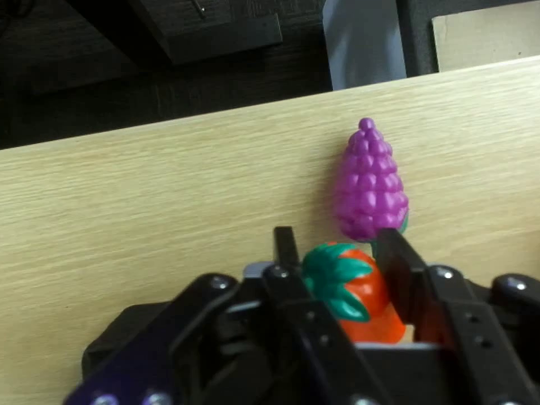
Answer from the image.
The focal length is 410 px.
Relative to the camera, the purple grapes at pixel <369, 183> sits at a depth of 0.24 m.
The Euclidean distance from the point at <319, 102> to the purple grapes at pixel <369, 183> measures 0.07 m.
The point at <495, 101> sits 0.28 m from the camera.
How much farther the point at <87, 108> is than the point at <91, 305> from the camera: 0.79 m.
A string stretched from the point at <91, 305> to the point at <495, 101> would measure 0.31 m.
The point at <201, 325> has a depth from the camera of 0.10 m.
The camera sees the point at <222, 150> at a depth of 0.28 m.
